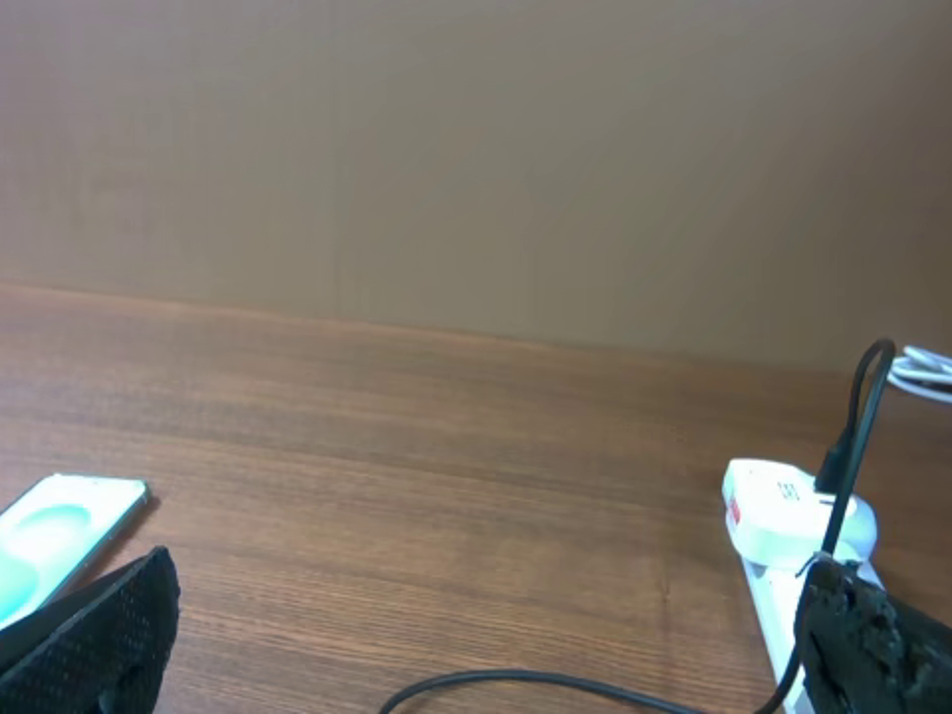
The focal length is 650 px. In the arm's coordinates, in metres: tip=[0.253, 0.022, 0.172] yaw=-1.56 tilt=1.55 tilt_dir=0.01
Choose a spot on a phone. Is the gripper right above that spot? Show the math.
Phone: at (16, 564)
Where the gripper would land: below the picture
Error right in the picture ≈ -0.229 m
Error up in the picture ≈ 0.175 m
Picture right, in the arm's axes = (cos(yaw), sin(yaw)) = (cos(-1.56), sin(-1.56)) = (0.011, -1.000)
Picture up, in the arm's axes = (-sin(yaw), cos(yaw)) = (1.000, 0.011)
Move = error right × picture right + error up × picture up = -0.229 × (0.011, -1.000) + 0.175 × (1.000, 0.011) = (0.172, 0.231) m
Goal = tip + move = (0.253, 0.022) + (0.172, 0.231) = (0.425, 0.253) m
Length of the move = √(0.172² + 0.231²) = 0.288 m
Lined up (within 0.02 m)? 0.288 ≥ 0.02, so no
